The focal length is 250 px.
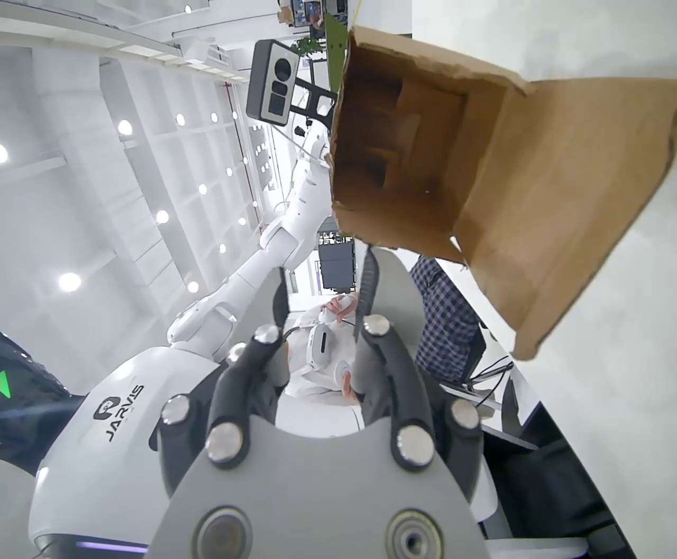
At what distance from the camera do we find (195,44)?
13.096 feet

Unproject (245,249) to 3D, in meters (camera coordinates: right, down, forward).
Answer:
(-2.311, -0.428, 6.769)

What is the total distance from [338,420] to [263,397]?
1.237 ft

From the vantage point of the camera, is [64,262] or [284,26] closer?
[64,262]

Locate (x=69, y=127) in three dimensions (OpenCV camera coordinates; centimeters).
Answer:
(-350.8, -184.5, 305.7)

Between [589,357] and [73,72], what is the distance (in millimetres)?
5476

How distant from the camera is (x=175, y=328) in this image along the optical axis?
0.511 m

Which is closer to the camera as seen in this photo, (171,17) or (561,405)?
(561,405)

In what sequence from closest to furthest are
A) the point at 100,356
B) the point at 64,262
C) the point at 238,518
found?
the point at 238,518, the point at 64,262, the point at 100,356

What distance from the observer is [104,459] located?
0.828ft

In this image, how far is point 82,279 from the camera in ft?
11.070

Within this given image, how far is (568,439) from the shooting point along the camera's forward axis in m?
0.217

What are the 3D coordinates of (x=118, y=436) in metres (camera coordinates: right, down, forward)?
(-0.248, 0.201, 0.269)

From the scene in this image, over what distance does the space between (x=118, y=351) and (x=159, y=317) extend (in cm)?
77.3

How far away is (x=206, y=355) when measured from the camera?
0.499m

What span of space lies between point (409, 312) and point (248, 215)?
7.463 meters

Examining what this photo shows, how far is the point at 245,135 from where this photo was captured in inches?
260.13

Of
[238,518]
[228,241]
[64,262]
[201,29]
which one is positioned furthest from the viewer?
[228,241]

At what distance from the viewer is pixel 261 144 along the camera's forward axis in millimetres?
6698

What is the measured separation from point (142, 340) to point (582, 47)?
204.36 inches

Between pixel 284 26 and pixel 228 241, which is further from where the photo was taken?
pixel 228 241

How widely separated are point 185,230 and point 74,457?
5.471 m

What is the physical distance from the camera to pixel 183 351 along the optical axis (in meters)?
0.422
